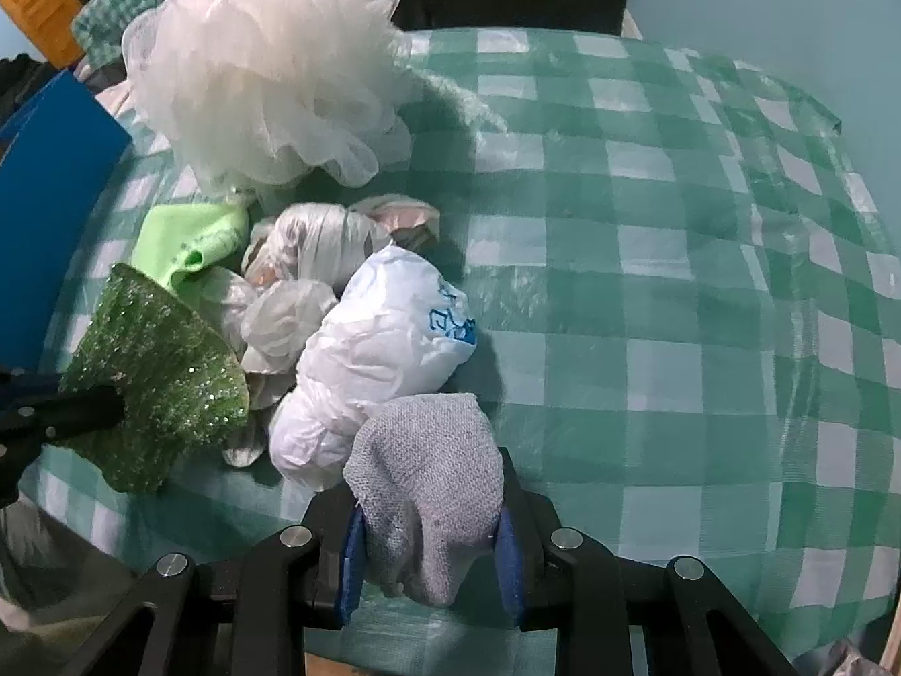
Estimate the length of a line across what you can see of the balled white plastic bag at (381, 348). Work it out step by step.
True span ≈ 8.6 cm
Edges: (275, 465), (443, 280)
Span in pixels = √((443 - 275)² + (465 - 280)²) = 250 px
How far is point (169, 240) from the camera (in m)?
0.186
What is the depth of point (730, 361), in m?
0.146
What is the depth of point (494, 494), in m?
0.094
